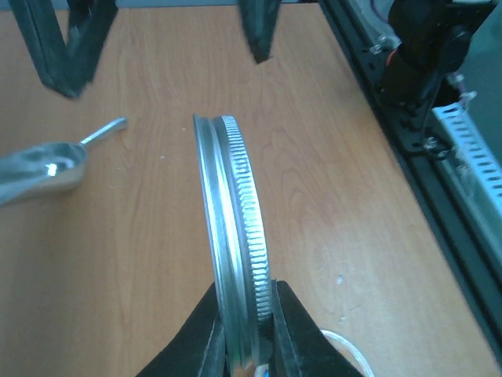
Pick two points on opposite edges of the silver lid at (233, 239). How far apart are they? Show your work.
Actual size ~ 1.3 cm
Edges: (210, 243), (264, 236)
Size in the image = sqrt((264 - 210)**2 + (243 - 236)**2) = 54 px
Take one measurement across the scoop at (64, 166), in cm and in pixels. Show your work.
Actual size ~ 4.9 cm
Edges: (56, 142), (72, 188)
Size in the image = sqrt((72 - 56)**2 + (188 - 142)**2) = 49 px
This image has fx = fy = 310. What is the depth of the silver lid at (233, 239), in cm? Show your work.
Distance from the camera = focal length * actual size / size in the image = 310 * 1.3 / 54 = 7.5 cm
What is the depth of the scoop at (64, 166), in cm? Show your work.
Distance from the camera = focal length * actual size / size in the image = 310 * 4.9 / 49 = 31.0 cm
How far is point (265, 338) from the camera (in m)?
0.074
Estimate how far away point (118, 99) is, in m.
0.395
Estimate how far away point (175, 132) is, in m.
0.373
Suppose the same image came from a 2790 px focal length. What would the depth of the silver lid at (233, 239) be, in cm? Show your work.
Distance from the camera = focal length * actual size / size in the image = 2790 * 1.3 / 54 = 67.2 cm
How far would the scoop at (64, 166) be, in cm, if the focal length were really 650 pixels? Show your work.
Distance from the camera = focal length * actual size / size in the image = 650 * 4.9 / 49 = 65.0 cm
